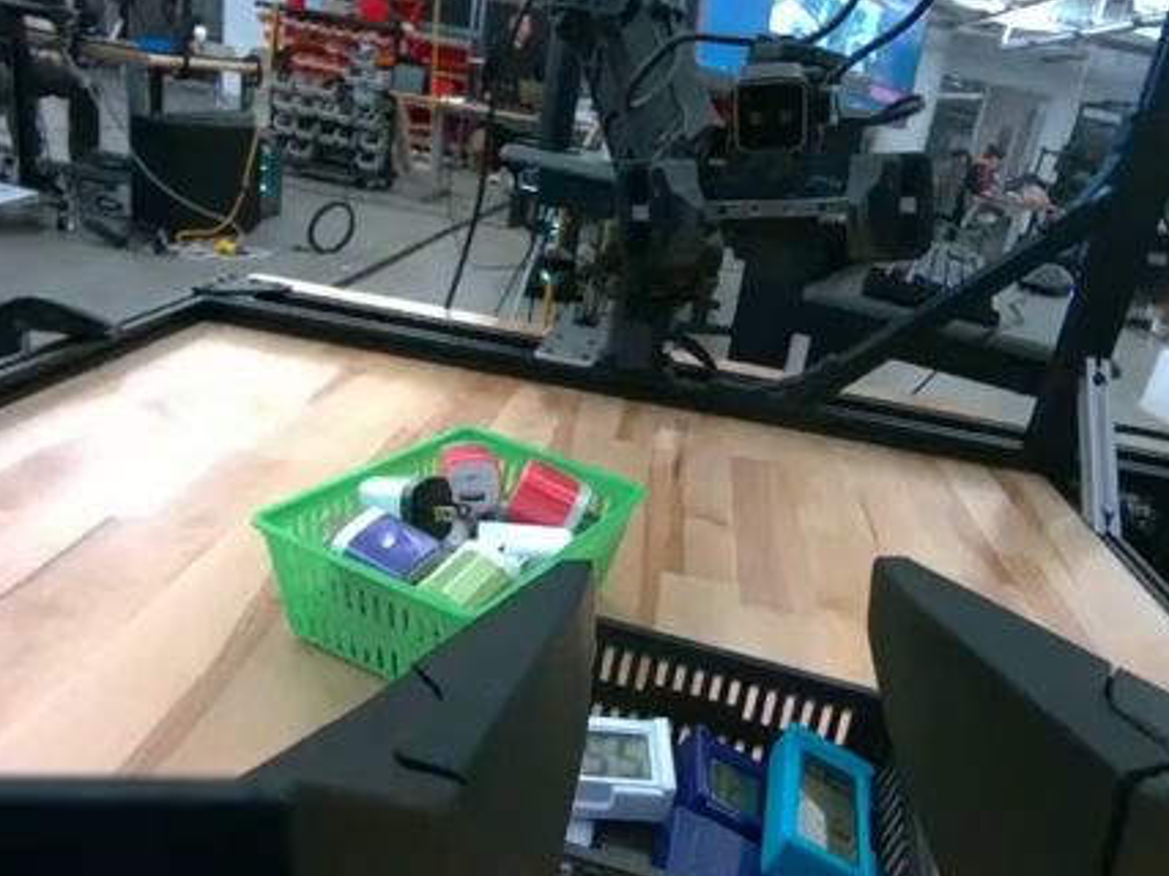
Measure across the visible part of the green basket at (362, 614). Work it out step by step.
Physical size: about 16.2 cm
Edges: (286, 611), (606, 474)
Size in the image = sqrt((606 - 286)^2 + (611 - 474)^2) = 348 px
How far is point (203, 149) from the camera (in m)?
4.254
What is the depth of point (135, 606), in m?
0.376
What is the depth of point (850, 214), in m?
0.523
